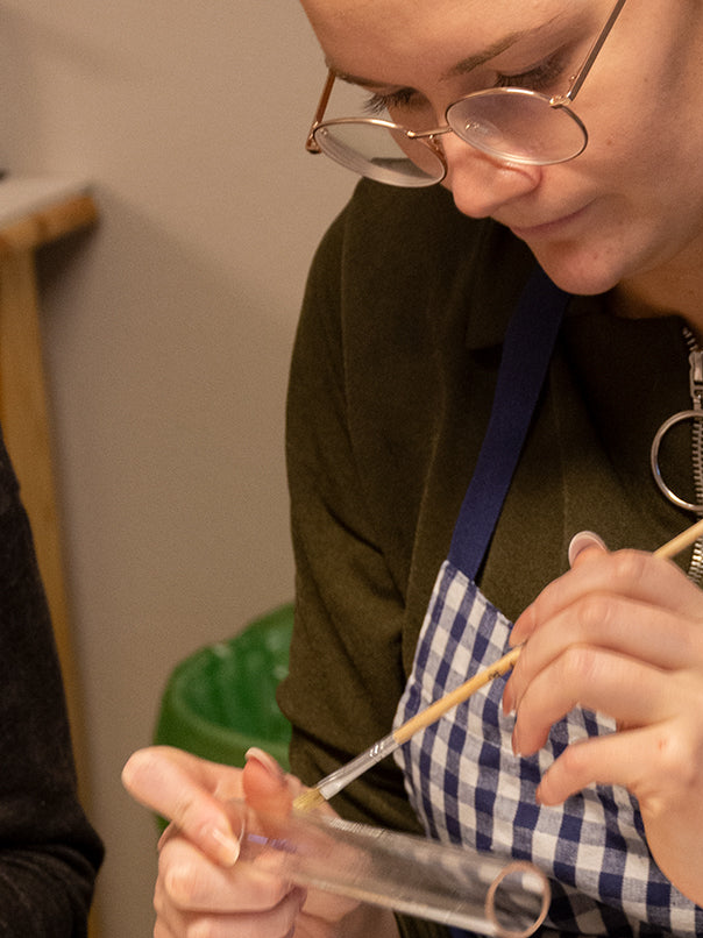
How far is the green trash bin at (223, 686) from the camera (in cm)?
324.3
